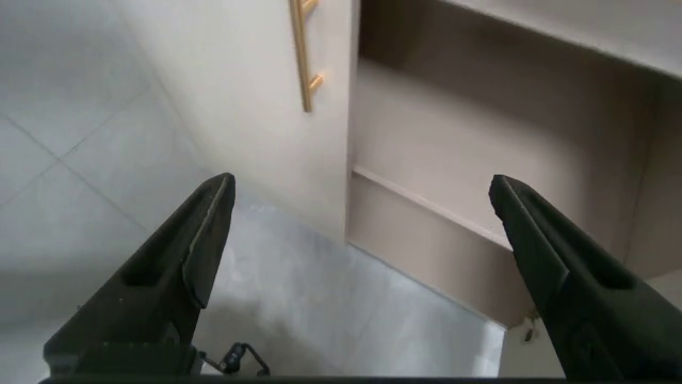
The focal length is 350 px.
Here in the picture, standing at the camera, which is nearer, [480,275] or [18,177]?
[18,177]

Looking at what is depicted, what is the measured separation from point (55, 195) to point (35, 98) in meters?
0.181

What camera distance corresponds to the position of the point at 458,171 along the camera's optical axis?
555 millimetres

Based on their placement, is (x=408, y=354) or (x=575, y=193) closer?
(x=575, y=193)

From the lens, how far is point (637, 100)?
0.570 metres

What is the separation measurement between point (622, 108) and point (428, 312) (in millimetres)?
550

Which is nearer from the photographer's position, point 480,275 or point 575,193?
point 575,193

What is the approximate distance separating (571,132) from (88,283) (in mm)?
1004

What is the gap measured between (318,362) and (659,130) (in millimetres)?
765

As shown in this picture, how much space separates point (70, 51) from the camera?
53.4cm

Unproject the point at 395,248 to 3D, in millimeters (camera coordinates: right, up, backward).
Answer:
(127, -129, -785)

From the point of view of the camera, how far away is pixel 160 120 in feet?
2.374

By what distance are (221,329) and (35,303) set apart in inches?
14.44

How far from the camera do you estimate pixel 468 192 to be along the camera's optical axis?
1.769ft

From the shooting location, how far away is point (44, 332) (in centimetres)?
71.7

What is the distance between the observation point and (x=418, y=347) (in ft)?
2.555

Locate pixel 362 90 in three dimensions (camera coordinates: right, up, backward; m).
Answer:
(0.042, 0.182, -0.630)

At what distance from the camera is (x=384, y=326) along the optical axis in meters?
0.802

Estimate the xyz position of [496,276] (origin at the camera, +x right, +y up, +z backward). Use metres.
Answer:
(0.343, -0.189, -0.759)

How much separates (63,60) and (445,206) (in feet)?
2.072

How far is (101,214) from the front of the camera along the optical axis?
71.2 centimetres
